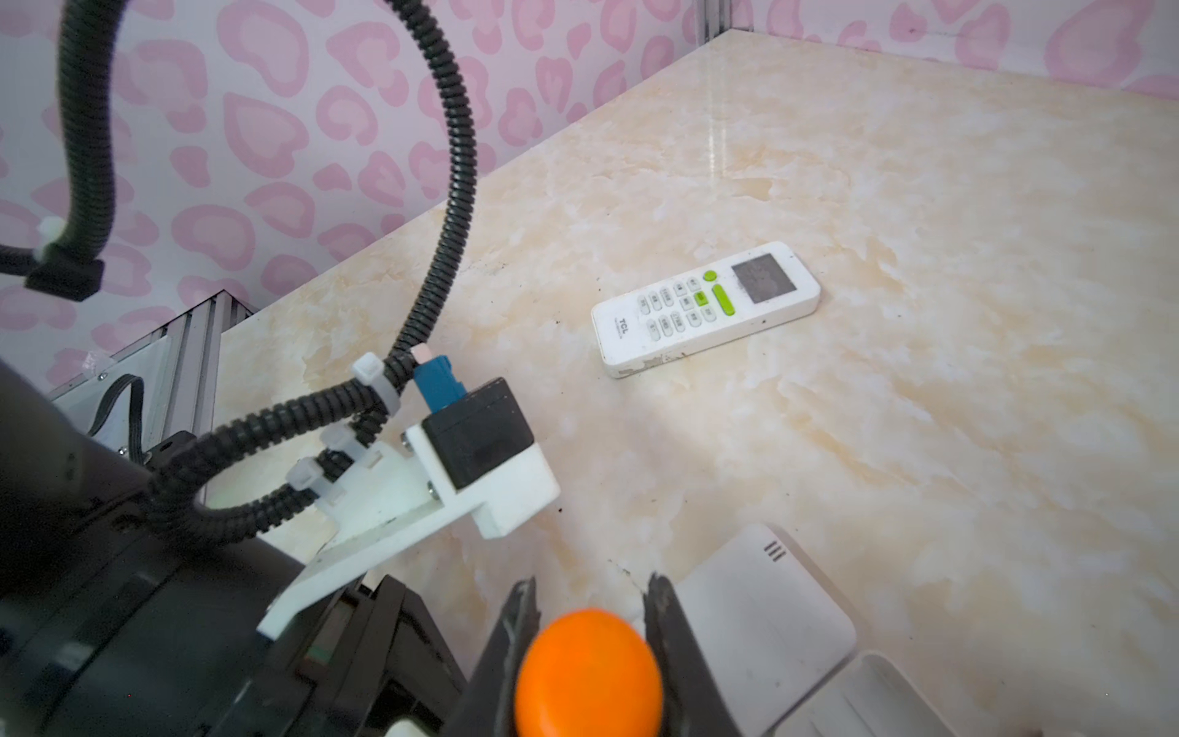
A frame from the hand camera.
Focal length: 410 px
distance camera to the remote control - 26.2 centimeters
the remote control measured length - 13.8 centimeters
